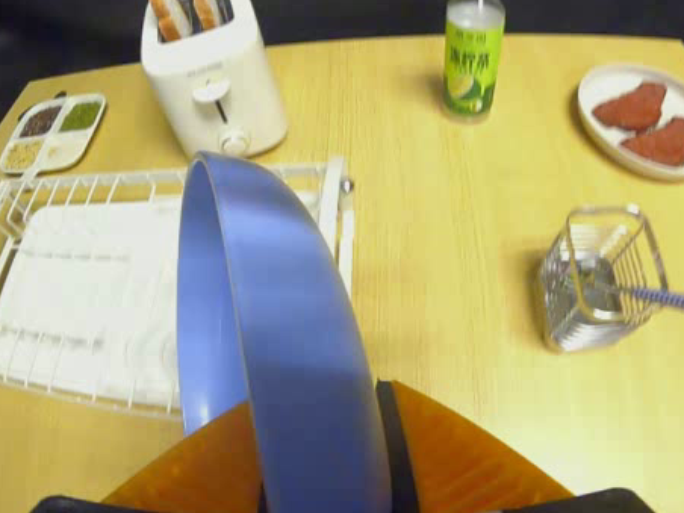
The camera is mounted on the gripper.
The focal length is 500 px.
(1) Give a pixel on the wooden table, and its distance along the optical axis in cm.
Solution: x=451, y=297, 42.9 centimetres
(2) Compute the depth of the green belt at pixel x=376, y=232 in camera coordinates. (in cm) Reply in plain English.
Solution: I don't see the green belt anywhere in the frame.
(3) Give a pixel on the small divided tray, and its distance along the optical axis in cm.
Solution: x=53, y=132, 57.2 centimetres
